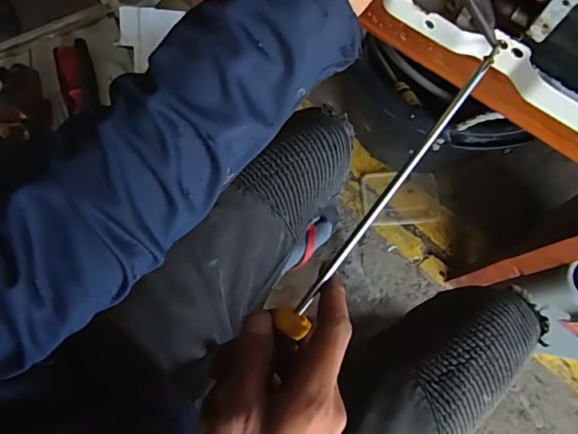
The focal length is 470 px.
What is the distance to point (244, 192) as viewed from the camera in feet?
1.670

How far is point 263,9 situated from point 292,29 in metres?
0.015

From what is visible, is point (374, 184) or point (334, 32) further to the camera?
point (374, 184)

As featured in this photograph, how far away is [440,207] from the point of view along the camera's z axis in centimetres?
106.0

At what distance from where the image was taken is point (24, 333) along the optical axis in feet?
0.846

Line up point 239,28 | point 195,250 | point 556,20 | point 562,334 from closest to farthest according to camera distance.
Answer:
point 239,28
point 556,20
point 195,250
point 562,334

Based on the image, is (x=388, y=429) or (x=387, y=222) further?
(x=387, y=222)

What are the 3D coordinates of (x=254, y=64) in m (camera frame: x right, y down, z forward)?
(-0.016, -0.073, 0.221)

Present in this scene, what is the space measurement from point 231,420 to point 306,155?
0.334m

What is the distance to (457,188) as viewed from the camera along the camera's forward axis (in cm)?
104.3

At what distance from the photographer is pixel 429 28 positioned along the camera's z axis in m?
0.304

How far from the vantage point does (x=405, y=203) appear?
1.064 meters

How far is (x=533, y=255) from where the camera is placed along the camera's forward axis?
2.210 feet

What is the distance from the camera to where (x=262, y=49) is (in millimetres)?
217

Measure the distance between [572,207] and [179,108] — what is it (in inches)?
35.41

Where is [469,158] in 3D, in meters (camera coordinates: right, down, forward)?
(0.399, -0.130, 1.027)

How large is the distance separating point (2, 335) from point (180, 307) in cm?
20.9

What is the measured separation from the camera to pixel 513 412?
95.9cm

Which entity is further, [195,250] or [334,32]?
[195,250]

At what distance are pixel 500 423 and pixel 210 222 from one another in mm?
804

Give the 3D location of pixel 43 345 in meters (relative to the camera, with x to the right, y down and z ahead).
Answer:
(-0.141, 0.074, 0.267)

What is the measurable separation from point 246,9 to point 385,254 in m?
0.883

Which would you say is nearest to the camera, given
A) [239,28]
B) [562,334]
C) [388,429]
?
[239,28]
